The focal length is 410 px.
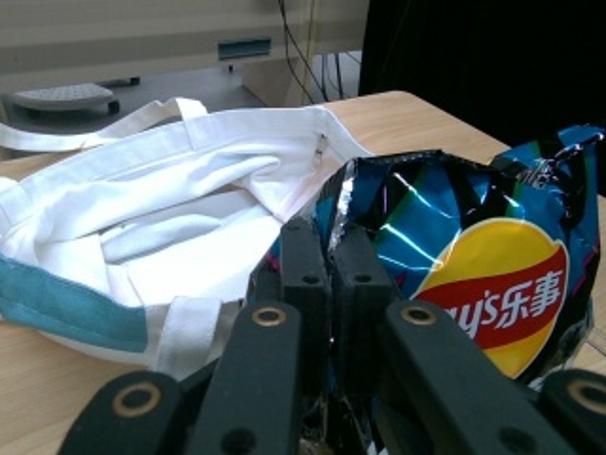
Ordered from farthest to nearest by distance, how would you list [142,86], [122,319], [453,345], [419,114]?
[142,86] → [419,114] → [122,319] → [453,345]

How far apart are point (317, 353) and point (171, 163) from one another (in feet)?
1.087

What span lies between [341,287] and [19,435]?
0.260 m

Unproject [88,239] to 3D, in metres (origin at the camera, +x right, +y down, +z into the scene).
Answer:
(-0.181, 0.010, 0.334)

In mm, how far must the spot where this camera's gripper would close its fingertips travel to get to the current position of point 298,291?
33

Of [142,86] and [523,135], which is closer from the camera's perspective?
[523,135]

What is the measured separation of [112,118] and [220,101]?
0.523 metres

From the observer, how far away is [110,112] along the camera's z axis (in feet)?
6.164

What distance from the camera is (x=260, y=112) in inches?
15.25

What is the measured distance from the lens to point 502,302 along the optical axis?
13.0 cm

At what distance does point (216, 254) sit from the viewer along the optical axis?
0.363 m

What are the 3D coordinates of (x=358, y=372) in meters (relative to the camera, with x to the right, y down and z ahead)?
(0.011, 0.030, 0.085)

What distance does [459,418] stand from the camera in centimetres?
5.3

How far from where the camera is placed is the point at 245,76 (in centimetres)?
218.5

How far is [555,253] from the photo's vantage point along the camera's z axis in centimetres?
13.5

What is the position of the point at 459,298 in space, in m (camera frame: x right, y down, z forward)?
(0.045, 0.021, 0.123)

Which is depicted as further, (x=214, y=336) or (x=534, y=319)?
(x=214, y=336)

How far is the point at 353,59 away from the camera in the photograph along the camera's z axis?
6.427ft

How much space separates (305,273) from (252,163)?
31.8 centimetres

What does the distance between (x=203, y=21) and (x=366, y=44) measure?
0.598m

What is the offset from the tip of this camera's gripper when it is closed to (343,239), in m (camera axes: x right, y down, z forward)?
(0.008, -0.004, -0.010)

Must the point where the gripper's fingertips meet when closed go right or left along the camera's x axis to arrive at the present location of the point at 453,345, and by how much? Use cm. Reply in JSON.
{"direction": "right", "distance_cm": 2.2}

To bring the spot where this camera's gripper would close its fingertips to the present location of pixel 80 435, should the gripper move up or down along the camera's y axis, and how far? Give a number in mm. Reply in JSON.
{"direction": "down", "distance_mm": 18}

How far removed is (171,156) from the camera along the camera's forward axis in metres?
0.380

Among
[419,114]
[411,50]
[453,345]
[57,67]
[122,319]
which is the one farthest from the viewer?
[411,50]

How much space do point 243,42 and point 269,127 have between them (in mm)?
1316

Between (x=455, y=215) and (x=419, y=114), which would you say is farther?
(x=419, y=114)
